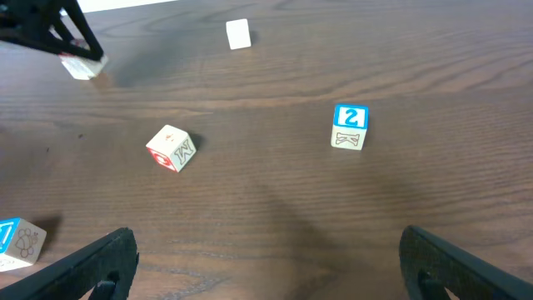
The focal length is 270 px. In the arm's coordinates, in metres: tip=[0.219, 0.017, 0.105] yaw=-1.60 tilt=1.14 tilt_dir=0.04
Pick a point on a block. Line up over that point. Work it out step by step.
Block: pixel (22, 236)
Spot straight below the gripper: below the image
Gap right in the image ≈ -0.211 m
Gap up in the image ≈ 0.050 m
Image right, in the arm's axes = (cos(yaw), sin(yaw)) = (cos(-1.60), sin(-1.60)) = (-0.029, -1.000)
Image up, in the arm's axes = (-sin(yaw), cos(yaw)) = (1.000, -0.029)
Move = gap right * image right + gap up * image up = -0.211 * (-0.029, -1.000) + 0.050 * (1.000, -0.029) = (0.056, 0.210) m
Goal = tip + move = (0.219, 0.017) + (0.056, 0.210) = (0.275, 0.227) m
Distance to move = sqrt(0.056^2 + 0.210^2) = 0.217 m
Already lined up (within 0.02 m)? 0.217 >= 0.02, so no
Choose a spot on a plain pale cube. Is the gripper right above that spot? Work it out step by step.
Plain pale cube: pixel (237, 30)
Spot straight below the gripper: below the image
Gap right in the image ≈ -0.052 m
Gap up in the image ≈ 0.344 m
Image right, in the arm's axes = (cos(yaw), sin(yaw)) = (cos(-1.60), sin(-1.60)) = (-0.029, -1.000)
Image up, in the arm's axes = (-sin(yaw), cos(yaw)) = (1.000, -0.029)
Move = gap right * image right + gap up * image up = -0.052 * (-0.029, -1.000) + 0.344 * (1.000, -0.029) = (0.346, 0.042) m
Goal = tip + move = (0.219, 0.017) + (0.346, 0.042) = (0.565, 0.059) m
Distance to move = sqrt(0.346^2 + 0.042^2) = 0.349 m
Lined up (within 0.02 m)? 0.349 >= 0.02, so no
